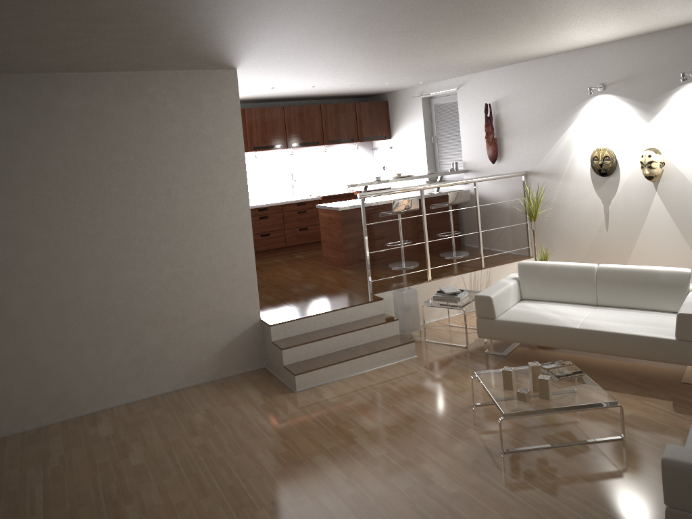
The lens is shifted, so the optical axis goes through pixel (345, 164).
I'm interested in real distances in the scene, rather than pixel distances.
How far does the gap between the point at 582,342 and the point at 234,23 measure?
3612mm

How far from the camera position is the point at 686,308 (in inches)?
172

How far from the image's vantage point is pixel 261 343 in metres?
5.57

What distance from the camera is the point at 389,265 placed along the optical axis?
7.35 metres

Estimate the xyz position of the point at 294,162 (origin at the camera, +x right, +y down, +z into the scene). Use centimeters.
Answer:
(-84, -4, 964)

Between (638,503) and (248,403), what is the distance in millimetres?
2877

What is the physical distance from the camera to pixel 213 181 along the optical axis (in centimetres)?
538

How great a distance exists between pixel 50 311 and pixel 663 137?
18.4ft

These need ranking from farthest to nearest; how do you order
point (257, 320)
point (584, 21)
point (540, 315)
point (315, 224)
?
point (315, 224)
point (257, 320)
point (540, 315)
point (584, 21)

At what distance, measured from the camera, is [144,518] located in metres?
3.36

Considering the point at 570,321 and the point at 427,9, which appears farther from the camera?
the point at 570,321

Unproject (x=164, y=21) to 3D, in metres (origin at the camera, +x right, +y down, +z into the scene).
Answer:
(-1.03, -0.81, 3.37)

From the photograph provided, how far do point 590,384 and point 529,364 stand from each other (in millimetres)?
440

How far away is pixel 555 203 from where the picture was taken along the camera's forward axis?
680 centimetres

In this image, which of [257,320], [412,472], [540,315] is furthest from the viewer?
[257,320]

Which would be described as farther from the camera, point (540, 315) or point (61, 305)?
point (540, 315)

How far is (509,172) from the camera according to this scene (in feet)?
24.3

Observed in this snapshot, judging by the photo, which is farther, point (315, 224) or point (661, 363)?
point (315, 224)

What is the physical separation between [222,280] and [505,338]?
2.56m

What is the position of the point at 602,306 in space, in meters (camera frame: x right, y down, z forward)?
(2.25, 1.24, 5.20)

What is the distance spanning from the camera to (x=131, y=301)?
16.5 ft

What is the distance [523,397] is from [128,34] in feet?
11.1

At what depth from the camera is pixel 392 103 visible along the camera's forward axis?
9.65 m
